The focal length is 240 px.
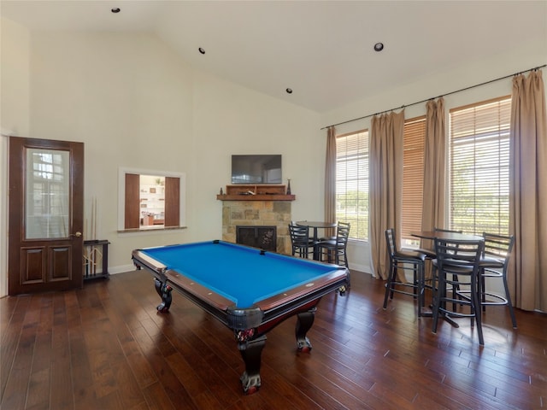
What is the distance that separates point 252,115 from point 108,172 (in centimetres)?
328

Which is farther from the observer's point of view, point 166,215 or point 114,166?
point 166,215

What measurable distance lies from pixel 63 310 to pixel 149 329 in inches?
54.6

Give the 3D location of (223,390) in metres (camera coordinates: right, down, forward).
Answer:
(-0.36, 1.35, 1.73)

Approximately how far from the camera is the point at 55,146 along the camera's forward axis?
366 cm

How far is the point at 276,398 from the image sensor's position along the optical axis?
166 centimetres

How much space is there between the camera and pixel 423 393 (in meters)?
1.71

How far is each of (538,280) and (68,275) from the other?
6.52m

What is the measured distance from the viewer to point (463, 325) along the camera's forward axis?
2.70 m

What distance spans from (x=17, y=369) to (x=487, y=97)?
5.94 meters

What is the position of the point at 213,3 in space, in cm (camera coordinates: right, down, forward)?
(-90, -302, 358)

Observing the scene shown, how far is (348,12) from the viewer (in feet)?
10.5

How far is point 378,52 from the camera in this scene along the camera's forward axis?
145 inches

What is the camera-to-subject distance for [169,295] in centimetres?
298

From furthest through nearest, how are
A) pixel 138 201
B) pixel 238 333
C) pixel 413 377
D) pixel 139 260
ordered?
pixel 138 201
pixel 139 260
pixel 413 377
pixel 238 333

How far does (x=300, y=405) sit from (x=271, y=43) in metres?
4.74

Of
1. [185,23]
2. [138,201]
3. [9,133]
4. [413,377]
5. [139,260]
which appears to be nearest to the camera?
[413,377]

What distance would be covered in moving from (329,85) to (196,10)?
2.59 metres

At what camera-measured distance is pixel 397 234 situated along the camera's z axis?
4.10 meters

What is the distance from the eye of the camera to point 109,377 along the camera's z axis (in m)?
1.84

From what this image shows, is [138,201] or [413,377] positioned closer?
[413,377]

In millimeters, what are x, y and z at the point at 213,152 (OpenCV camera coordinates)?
(-1435, -1252, 5684)
